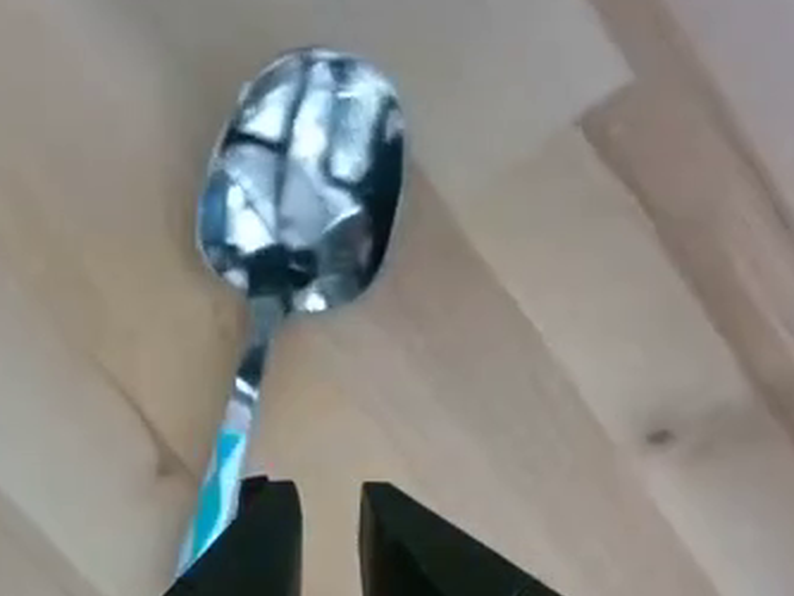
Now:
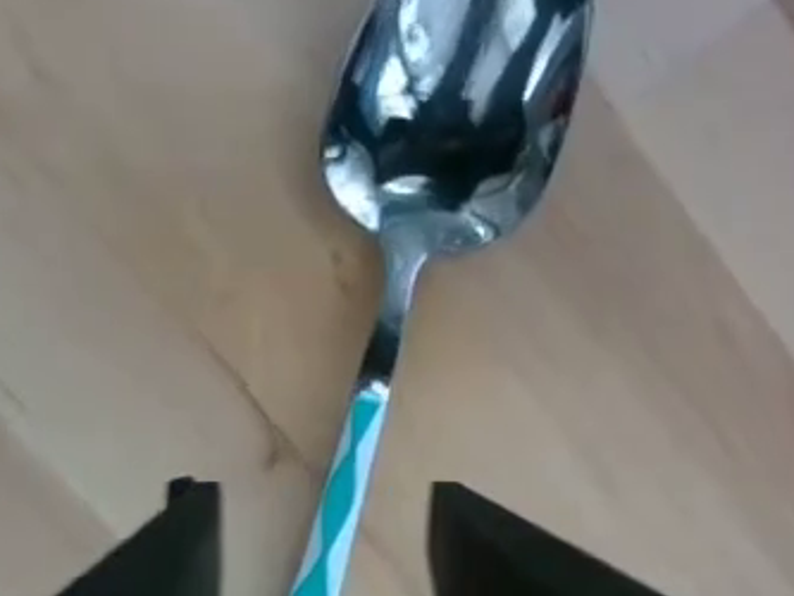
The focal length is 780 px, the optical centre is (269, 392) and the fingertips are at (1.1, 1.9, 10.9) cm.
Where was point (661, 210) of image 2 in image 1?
[482, 286]
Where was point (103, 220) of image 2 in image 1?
[23, 269]
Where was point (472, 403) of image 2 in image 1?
[323, 433]
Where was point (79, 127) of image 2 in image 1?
[1, 193]
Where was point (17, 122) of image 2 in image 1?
out of view
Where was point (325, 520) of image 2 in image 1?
[198, 527]
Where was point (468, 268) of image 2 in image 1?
[319, 323]
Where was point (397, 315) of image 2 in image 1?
[259, 359]
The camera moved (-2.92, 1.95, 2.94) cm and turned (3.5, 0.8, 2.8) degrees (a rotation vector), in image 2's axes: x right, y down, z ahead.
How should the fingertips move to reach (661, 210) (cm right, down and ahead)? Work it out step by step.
Same point in image 1: (482, 286)
Lens distortion: small
With the camera's turn undone = (482, 286) rotated by (-3.5, -0.8, -2.8) degrees = (465, 325)
Shift in x = 465 - 661 = -196 px
Pixels from centre = 465 - 269 = 196 px
Depth = (focal length · move right - pixels from centre · move ahead) / shift = (780 · (-2.92) - 196 · 2.94) / (-196) = (-2277.6 - 576.24) / (-196) = -2853.84 / (-196) = 14.6 cm
Right of the camera = (x - centre x) · depth / focal length = (661 - 269) · 14.6 / 780 = 7.3 cm
Down from the camera = (y - centre y) · depth / focal length = (210 - 392) · 14.6 / 780 = -3.4 cm
From the fingertips = (right, down, depth) - fingertips = (7.3, -3.4, 14.6) - (1.1, 1.9, 10.9) = (6.2, -5.3, 3.7) cm
Between the fingers? no
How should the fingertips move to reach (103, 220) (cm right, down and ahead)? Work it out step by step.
Same point in image 1: (23, 269)
Lens distortion: small
With the camera's turn undone = (23, 269) rotated by (-3.5, -0.8, -2.8) degrees = (8, 329)
Shift in y = 329 - 220 = 109 px
Pixels from centre = 329 - 392 = -63 px
Depth = (focal length · move down - pixels from centre · move ahead) / shift = (780 · 1.95 - (-63) · 2.94) / 109 = (1521 - (-185.22)) / 109 = 1706.22 / 109 = 15.7 cm
Right of the camera = (x - centre x) · depth / focal length = (103 - 269) · 15.7 / 780 = -3.3 cm
Down from the camera = (y - centre y) · depth / focal length = (220 - 392) · 15.7 / 780 = -3.5 cm
From the fingertips = (right, down, depth) - fingertips = (-3.3, -3.5, 15.7) - (1.1, 1.9, 10.9) = (-4.4, -5.4, 4.8) cm
Between the fingers? no
